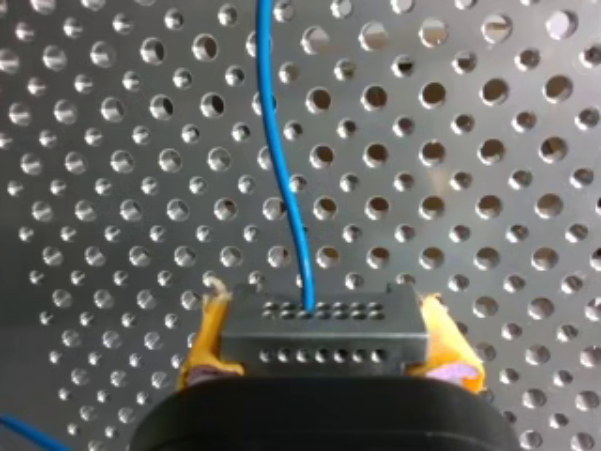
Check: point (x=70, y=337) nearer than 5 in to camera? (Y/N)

N

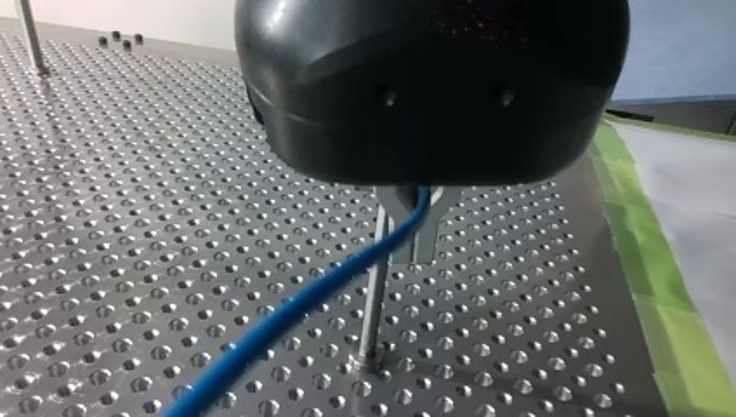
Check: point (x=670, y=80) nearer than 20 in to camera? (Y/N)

N

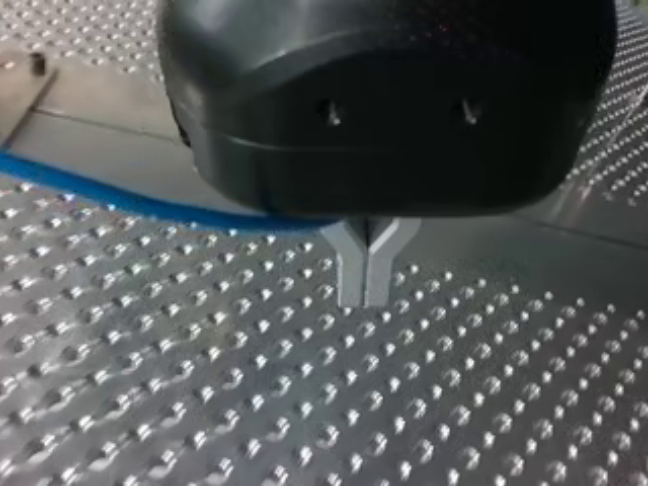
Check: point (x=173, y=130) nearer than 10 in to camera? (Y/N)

N

